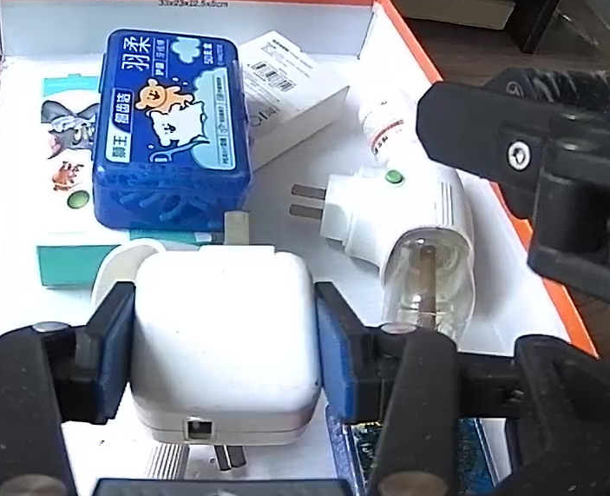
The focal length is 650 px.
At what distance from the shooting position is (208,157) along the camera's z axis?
0.235 metres

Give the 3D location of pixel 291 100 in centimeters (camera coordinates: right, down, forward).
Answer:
(-0.6, -7.4, 32.2)

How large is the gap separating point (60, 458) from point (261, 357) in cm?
6.3

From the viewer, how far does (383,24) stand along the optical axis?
376mm

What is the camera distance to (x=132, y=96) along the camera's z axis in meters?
0.244

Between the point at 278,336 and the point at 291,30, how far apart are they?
28.4 cm

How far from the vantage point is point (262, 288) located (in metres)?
0.137

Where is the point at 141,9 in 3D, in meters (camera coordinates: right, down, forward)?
(-0.090, -0.131, 0.332)

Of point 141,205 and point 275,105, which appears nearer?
point 141,205

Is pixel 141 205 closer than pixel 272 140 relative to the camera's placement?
Yes

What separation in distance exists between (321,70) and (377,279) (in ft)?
0.392

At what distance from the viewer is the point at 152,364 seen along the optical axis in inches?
4.96

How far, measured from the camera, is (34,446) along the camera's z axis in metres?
0.070

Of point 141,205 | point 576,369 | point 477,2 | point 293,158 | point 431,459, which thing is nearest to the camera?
point 431,459

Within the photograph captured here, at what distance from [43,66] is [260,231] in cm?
15.8

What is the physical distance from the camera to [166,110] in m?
0.243

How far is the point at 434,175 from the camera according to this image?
0.919 ft
